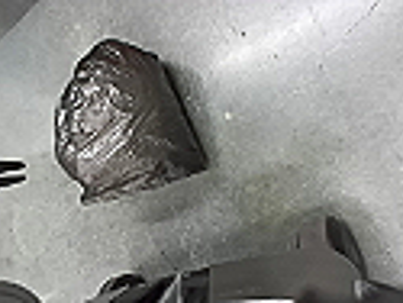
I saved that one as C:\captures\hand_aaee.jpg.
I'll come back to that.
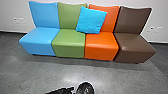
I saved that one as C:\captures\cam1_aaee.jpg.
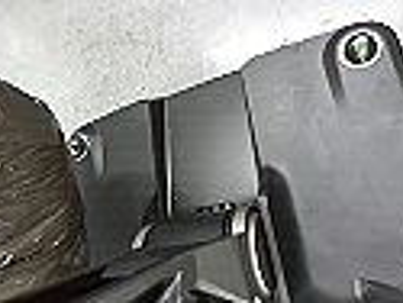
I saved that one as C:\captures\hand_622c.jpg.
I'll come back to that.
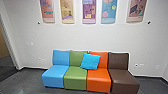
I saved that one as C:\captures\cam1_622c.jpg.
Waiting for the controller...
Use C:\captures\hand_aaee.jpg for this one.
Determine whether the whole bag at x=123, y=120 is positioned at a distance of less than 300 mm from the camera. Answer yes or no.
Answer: No
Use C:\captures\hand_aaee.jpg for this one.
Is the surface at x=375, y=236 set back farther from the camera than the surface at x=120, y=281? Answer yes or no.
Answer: No
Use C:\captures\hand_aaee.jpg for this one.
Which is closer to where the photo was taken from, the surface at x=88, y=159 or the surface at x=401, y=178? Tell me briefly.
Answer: The surface at x=401, y=178 is closer to the camera.
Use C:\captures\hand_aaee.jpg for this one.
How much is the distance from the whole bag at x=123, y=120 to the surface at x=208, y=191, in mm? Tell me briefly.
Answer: Around 256 mm, point to point.
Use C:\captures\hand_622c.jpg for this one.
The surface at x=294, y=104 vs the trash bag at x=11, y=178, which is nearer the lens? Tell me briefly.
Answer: The trash bag at x=11, y=178 is closest.
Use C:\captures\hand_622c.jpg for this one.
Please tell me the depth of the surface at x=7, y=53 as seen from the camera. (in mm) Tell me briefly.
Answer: About 1199 mm from the camera.
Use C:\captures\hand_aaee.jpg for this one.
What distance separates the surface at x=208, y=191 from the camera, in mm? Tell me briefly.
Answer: Looks like 698 mm.
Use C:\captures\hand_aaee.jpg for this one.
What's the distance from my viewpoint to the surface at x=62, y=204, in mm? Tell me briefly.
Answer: That's 1038 mm.
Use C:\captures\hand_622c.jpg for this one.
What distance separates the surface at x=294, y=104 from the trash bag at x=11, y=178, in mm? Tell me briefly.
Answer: Just about 357 mm.
